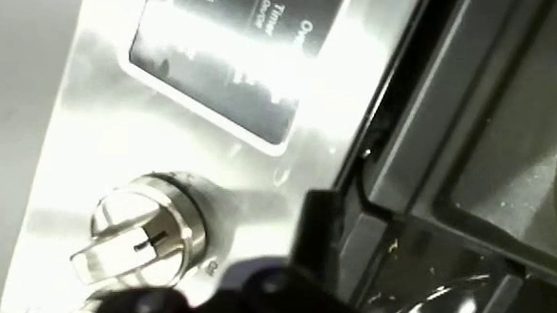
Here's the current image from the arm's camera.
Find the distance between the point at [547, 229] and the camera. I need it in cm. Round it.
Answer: 27 cm
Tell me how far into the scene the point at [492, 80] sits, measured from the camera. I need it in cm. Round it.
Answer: 25 cm
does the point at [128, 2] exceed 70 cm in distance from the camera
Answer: nope
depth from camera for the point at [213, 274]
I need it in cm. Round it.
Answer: 33 cm
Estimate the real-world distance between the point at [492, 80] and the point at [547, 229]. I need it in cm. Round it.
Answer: 7 cm
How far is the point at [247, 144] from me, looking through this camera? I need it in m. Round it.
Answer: 0.31 m
